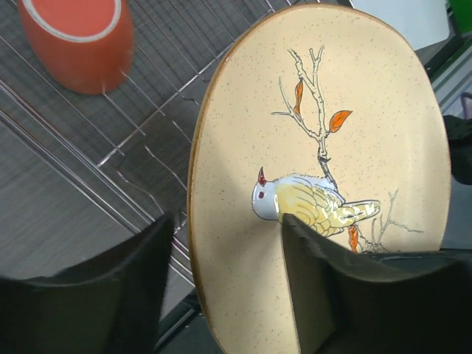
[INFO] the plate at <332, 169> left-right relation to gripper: right
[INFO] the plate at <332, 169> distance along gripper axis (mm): 31
